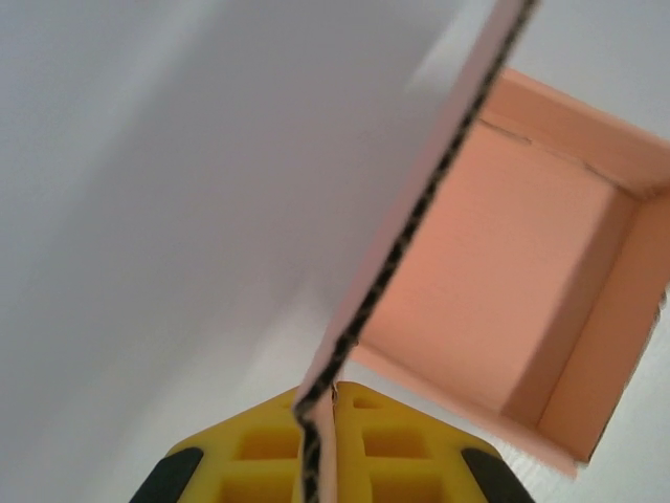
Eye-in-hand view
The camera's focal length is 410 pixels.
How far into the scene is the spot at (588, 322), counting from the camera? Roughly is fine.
21 cm from the camera.
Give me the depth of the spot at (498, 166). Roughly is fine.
Approximately 22 cm.
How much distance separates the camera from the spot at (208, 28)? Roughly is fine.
Somewhere near 25 cm.
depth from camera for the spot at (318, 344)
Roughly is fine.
The spot at (318, 344) sits about 22 cm away.
